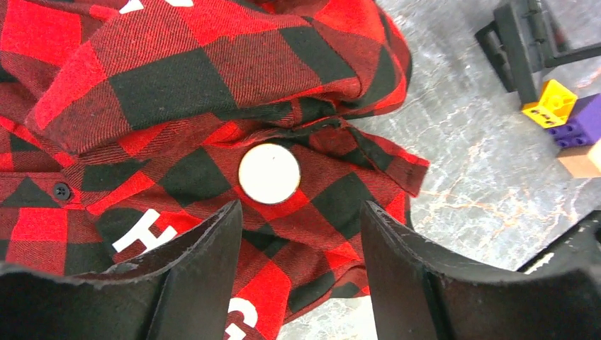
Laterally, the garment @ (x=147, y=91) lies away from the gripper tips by 5.9 centimeters to the left.
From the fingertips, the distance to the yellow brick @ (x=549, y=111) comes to 27.7 centimeters.
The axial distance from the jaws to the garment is 1.8 centimeters.
